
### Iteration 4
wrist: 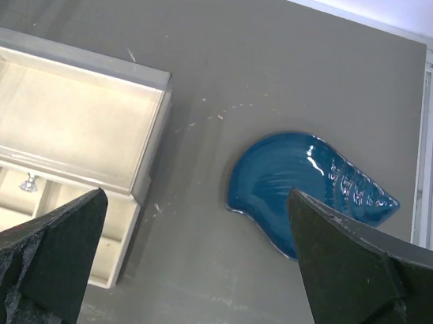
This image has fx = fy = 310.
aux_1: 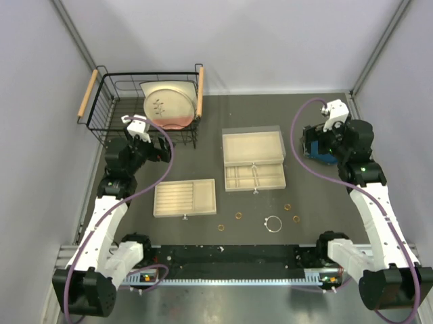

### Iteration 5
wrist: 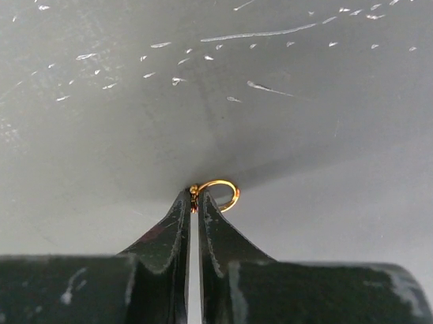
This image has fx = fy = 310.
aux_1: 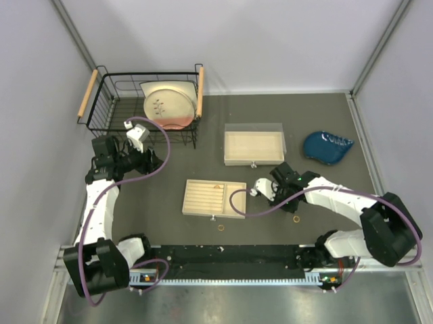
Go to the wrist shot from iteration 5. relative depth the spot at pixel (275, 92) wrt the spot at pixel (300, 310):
8.9 centimeters
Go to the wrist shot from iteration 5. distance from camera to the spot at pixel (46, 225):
15.4 centimeters
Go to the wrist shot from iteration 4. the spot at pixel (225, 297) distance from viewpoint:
36.4 centimeters
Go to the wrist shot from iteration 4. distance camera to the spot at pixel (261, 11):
49.9 centimeters
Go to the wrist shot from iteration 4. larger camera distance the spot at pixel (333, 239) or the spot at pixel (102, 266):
the spot at pixel (102, 266)
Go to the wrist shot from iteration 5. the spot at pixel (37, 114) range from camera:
11.5 centimeters
